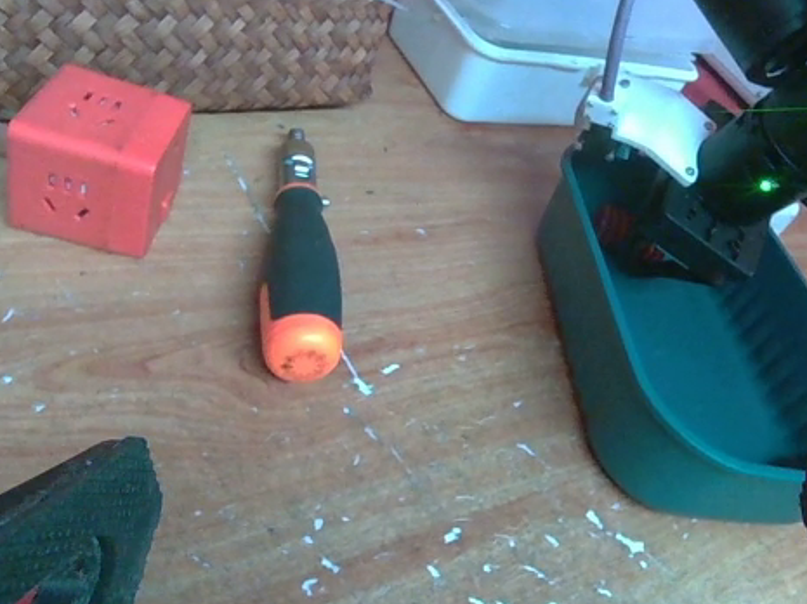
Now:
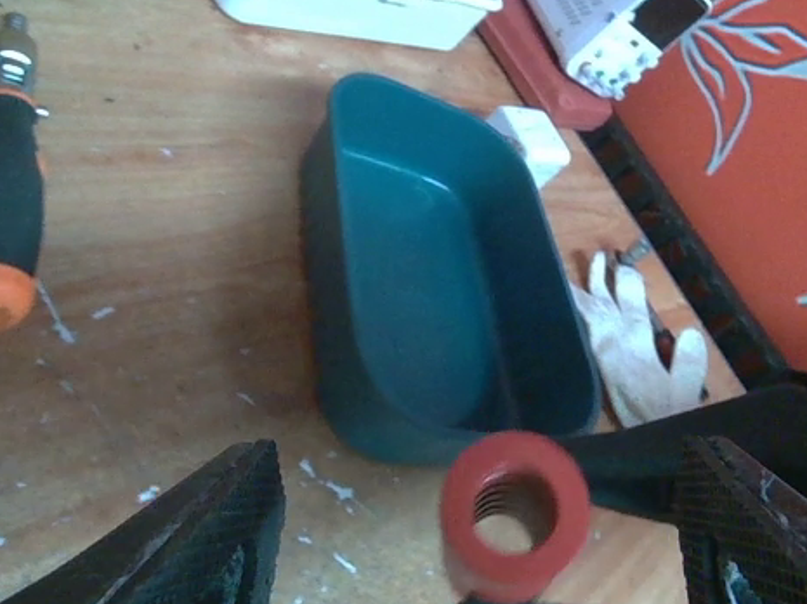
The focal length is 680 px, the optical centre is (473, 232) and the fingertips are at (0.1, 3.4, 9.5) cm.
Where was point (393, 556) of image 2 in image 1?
out of view
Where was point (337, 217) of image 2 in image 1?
[593, 269]
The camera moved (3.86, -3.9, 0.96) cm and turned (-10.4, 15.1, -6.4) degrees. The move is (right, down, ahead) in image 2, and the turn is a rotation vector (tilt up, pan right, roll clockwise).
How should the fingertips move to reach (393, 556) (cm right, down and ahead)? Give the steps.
In image 1: out of view, so can't triangulate
Depth by eye: about 32.8 cm
Right of the camera: about -3.9 cm
Down from the camera: about 15.8 cm
From the fingertips = (right, down, depth) - fingertips = (-3.9, 15.8, 32.8) - (0.1, 3.4, 9.5) = (-4.0, 12.4, 23.3) cm
Between the fingers? no
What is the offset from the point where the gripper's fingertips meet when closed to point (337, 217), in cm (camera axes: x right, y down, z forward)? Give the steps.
In image 1: (593, 269)
Lens distortion: small
With the camera's turn undone = (593, 269) rotated by (10.4, -15.1, 6.4) degrees = (415, 148)
Parallax in x = 415 - 337 = 78 px
Pixels from centre = 415 - 473 = -58 px
Depth = (focal length * move right - pixels from centre * move ahead) / parallax = (680 * 3.86 - (-58) * 0.96) / 78 = (2624.8 - (-55.68)) / 78 = 2680.48 / 78 = 34.4 cm
Right of the camera = (x - centre x) * depth / focal length = (337 - 473) * 34.4 / 680 = -6.9 cm
Down from the camera = (y - centre y) * depth / focal length = (217 - 232) * 34.4 / 680 = -0.8 cm
From the fingertips = (right, down, depth) - fingertips = (-6.9, -0.8, 34.4) - (0.1, 3.4, 9.5) = (-7.0, -4.2, 24.9) cm
Between the fingers? no
